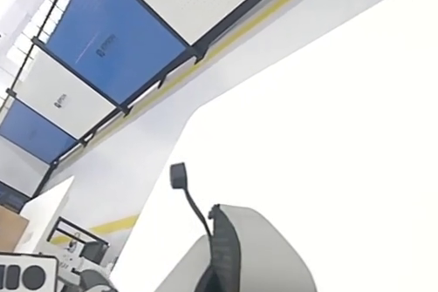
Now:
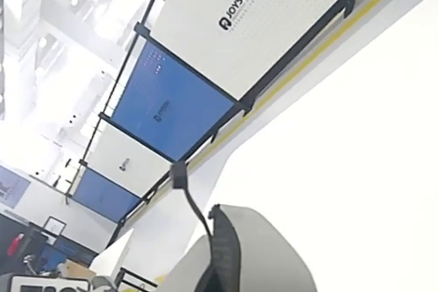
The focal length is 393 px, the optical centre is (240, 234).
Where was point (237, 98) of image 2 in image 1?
[190, 42]
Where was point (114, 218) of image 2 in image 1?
[46, 159]
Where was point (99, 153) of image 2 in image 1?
[31, 84]
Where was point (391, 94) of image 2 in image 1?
[383, 76]
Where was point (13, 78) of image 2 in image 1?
out of view
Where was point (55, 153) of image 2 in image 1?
out of view
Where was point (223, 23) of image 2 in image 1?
out of view
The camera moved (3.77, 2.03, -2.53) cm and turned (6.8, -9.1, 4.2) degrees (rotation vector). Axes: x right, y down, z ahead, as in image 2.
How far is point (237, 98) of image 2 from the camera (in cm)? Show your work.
Same point in image 1: (190, 42)
Lens distortion: small
Corrected for the turn = (190, 42) rotated by (-6.8, 9.1, -4.2) degrees = (242, 100)
Shift in x = 242 - 237 = 5 px, too small to triangulate
Estimated depth ≈ 301.6 cm
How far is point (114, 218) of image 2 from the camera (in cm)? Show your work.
Same point in image 1: (46, 159)
Lens distortion: small
Corrected for the turn = (46, 159) rotated by (-6.8, 9.1, -4.2) degrees = (118, 221)
Shift in x = 118 - 114 = 4 px, too small to triangulate
Estimated depth ≈ 483.3 cm
